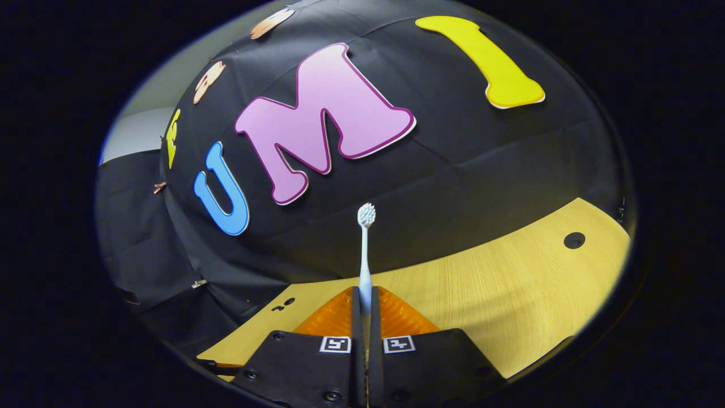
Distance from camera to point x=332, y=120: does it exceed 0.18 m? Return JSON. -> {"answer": true}
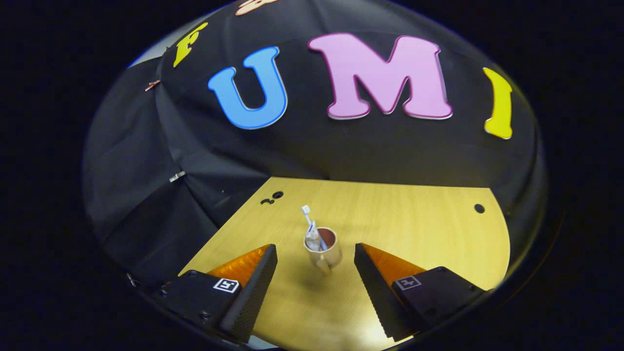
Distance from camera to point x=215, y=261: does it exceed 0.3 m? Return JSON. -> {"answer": true}
